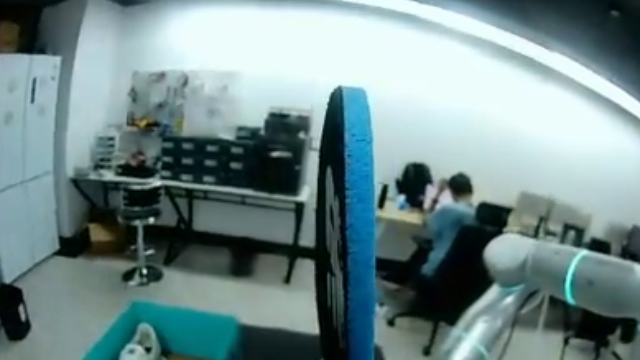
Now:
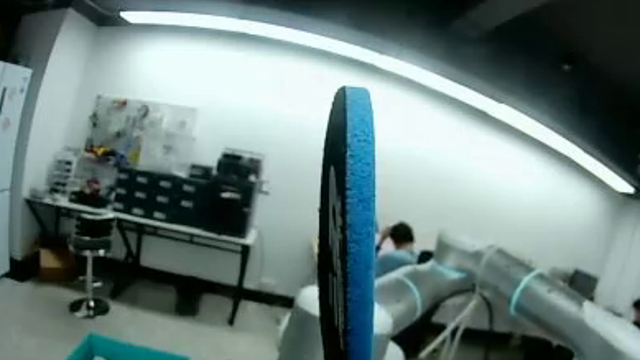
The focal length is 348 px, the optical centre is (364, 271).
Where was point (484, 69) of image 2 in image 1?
[531, 16]
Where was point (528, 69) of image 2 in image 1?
[576, 16]
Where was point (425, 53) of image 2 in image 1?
[468, 1]
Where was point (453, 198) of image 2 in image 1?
[508, 148]
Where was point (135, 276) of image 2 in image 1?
[188, 241]
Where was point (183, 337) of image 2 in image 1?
[238, 298]
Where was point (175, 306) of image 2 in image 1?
[229, 268]
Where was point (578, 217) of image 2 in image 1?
[635, 171]
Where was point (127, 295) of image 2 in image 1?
[180, 260]
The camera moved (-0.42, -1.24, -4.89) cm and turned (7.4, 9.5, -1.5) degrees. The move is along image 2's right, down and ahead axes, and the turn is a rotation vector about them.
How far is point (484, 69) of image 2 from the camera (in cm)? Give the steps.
In image 1: (531, 16)
Lens distortion: too large to triangulate
Depth ≈ 270.7 cm
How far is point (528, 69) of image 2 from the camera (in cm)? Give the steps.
In image 1: (576, 16)
Lens distortion: too large to triangulate
Depth ≈ 275.4 cm
